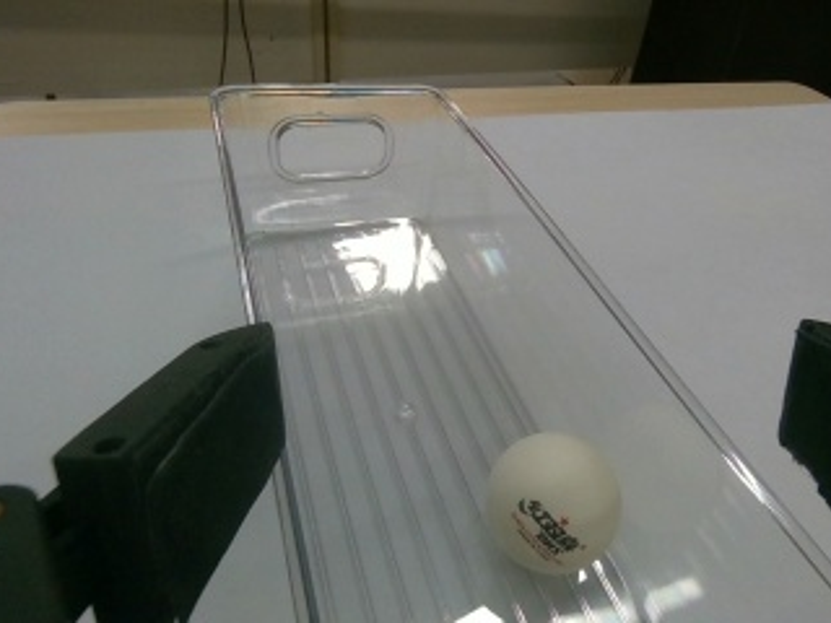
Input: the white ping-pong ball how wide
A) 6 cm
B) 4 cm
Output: B
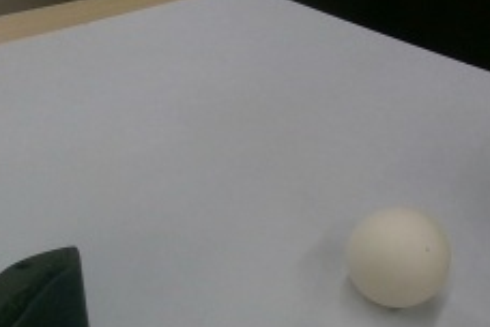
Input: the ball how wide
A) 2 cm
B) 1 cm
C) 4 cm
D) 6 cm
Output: C
